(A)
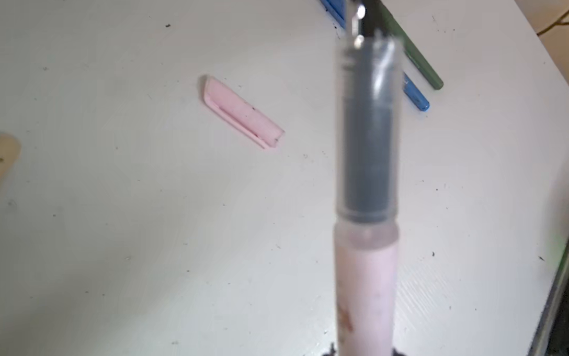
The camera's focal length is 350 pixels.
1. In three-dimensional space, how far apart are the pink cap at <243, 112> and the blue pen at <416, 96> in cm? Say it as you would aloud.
Sixteen centimetres
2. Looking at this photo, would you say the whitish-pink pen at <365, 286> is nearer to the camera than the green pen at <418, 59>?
Yes
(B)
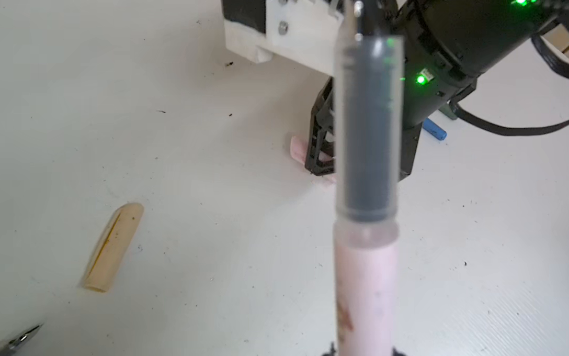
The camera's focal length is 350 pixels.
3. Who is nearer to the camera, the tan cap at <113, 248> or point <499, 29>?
Point <499, 29>
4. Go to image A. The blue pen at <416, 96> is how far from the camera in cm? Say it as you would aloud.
Thirty-one centimetres
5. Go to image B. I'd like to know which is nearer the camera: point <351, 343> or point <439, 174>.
Point <351, 343>
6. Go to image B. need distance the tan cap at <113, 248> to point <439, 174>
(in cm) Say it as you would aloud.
Twenty-eight centimetres
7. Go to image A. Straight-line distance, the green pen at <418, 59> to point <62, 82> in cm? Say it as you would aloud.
Twenty-eight centimetres
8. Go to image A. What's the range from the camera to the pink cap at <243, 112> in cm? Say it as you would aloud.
Twenty-five centimetres
